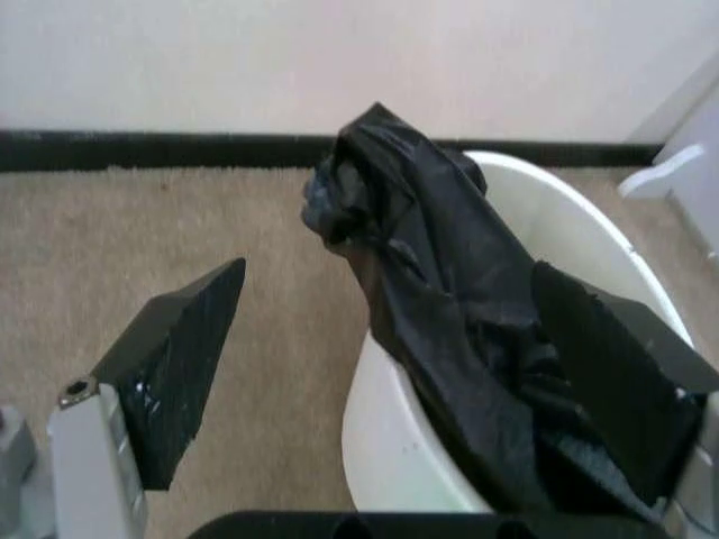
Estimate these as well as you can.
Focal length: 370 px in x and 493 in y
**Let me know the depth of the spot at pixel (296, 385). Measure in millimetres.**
~483 millimetres

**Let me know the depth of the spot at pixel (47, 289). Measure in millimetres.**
~455 millimetres

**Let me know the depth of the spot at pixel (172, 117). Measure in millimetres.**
~530 millimetres

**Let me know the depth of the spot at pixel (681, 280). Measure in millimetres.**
~780 millimetres

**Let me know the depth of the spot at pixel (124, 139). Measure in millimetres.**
~528 millimetres

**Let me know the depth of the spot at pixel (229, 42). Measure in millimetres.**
~478 millimetres

